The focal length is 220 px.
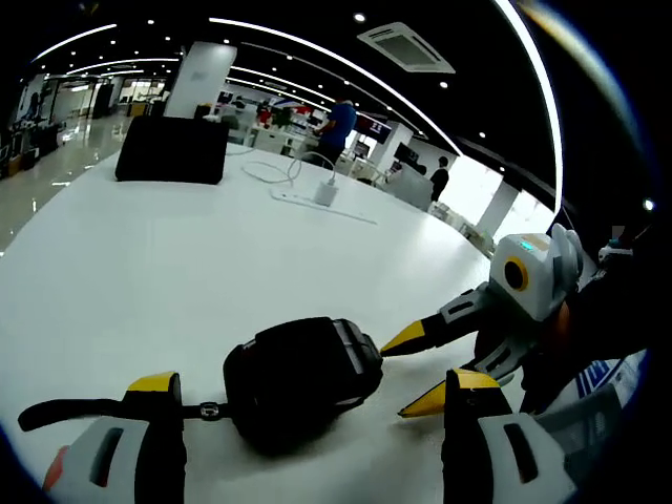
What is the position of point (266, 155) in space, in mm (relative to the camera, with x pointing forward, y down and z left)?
(754, -417, 216)

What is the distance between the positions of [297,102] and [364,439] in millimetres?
6777

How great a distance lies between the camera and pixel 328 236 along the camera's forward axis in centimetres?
39.6

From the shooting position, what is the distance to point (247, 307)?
198mm

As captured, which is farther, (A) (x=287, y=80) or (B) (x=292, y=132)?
(A) (x=287, y=80)

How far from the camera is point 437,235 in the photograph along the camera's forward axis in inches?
37.89

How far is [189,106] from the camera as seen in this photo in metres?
3.175

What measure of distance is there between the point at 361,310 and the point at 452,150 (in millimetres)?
6791

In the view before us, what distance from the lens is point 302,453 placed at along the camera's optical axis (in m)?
0.113

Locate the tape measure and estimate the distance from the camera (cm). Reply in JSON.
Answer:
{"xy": [298, 377], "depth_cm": 6.6}

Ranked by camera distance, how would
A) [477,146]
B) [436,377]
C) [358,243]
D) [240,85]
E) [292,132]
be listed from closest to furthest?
1. [436,377]
2. [358,243]
3. [292,132]
4. [477,146]
5. [240,85]

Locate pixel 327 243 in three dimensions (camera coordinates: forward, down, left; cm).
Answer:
(37.2, -3.8, -0.6)

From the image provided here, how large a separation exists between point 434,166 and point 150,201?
687.2cm

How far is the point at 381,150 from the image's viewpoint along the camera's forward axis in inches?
217.37

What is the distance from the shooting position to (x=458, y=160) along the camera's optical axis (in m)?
4.848

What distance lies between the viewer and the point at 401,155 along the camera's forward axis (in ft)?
13.023

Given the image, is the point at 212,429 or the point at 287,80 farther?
the point at 287,80

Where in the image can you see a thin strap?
(95, 411)

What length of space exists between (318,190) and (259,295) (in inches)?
14.35
